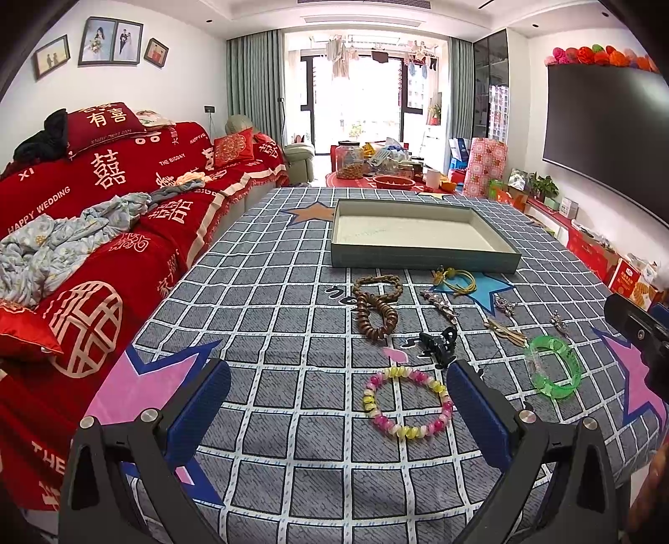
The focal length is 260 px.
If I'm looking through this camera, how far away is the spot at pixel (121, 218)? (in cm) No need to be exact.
about 77 cm
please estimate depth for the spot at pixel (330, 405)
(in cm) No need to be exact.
about 18 cm
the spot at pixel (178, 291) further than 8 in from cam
yes
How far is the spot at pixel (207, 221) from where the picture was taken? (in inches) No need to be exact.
about 43 in
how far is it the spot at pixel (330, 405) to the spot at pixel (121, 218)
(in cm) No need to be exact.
about 114 cm
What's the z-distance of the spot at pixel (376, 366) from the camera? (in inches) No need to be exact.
about 8 in
